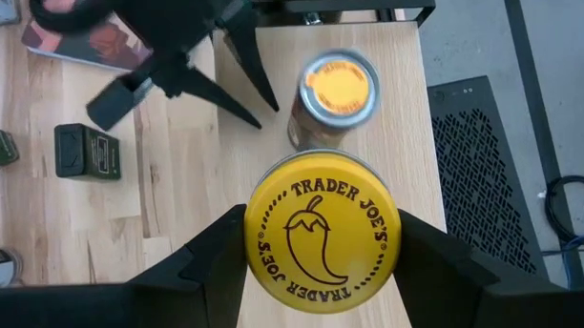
(1) distance camera the yellow-lidded jar @ column 323, row 244
A) 0.061m B) 0.088m
Solution: B) 0.088m
(2) What's the distance to the spot at pixel column 177, row 229 from the camera position?
A) 0.403m B) 0.138m C) 0.081m D) 0.236m
Solution: A) 0.403m
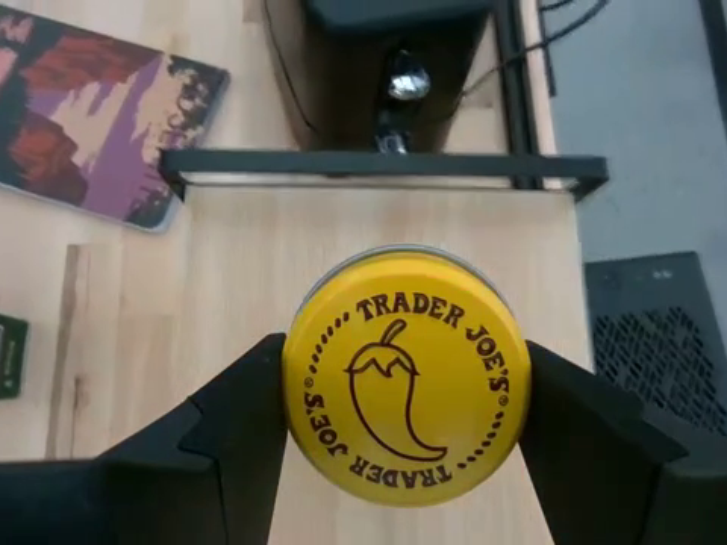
(3) distance camera the yellow lid @ column 406, row 397
A) 0.142m B) 0.089m
Solution: B) 0.089m
(4) What's the distance to the spot at pixel column 167, row 43 from the camera position?
A) 0.930m B) 0.426m
Solution: B) 0.426m
